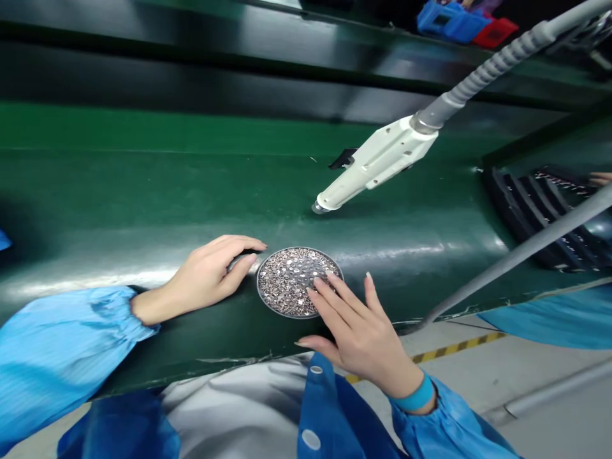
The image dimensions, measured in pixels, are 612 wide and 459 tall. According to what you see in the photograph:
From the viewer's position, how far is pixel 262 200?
0.313 meters

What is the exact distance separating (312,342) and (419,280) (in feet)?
0.752

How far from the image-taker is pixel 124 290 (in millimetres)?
193

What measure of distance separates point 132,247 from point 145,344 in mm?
149

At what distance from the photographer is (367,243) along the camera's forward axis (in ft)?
1.136

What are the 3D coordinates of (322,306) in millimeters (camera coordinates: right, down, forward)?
(19, 121, 243)

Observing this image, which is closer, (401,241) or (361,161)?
(361,161)

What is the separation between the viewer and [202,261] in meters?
0.192

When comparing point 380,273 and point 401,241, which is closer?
point 380,273

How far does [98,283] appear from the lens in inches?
8.04

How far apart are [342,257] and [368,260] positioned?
1.77 inches

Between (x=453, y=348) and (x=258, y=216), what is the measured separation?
5.355 feet

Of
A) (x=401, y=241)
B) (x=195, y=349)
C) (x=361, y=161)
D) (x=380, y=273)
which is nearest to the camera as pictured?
(x=361, y=161)

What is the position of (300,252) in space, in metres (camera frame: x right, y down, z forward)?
(-0.009, 0.043, 0.284)

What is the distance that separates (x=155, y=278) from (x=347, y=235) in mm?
281

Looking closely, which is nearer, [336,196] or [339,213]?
[336,196]

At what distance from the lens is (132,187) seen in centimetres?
25.4

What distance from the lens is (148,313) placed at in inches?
6.81

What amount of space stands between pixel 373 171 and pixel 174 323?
11.83 inches

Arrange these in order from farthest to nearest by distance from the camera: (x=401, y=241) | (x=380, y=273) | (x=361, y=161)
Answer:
(x=401, y=241) > (x=380, y=273) > (x=361, y=161)

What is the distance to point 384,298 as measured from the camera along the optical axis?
0.316 meters

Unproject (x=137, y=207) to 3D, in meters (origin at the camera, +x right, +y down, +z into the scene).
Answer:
(-0.225, -0.039, 0.246)

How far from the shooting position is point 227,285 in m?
0.205
